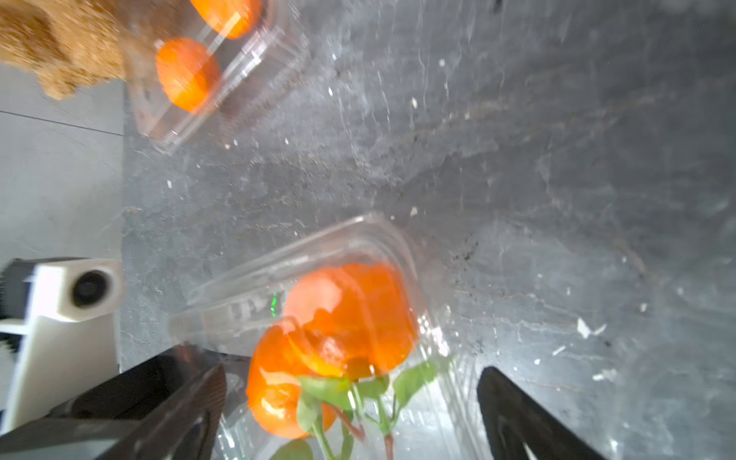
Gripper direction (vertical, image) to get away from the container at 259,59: down.
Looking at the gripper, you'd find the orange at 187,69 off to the left in this shot.
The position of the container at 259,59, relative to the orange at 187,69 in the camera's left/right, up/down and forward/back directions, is 5.6 centimetres right, 1.8 centimetres up and 1.6 centimetres forward.
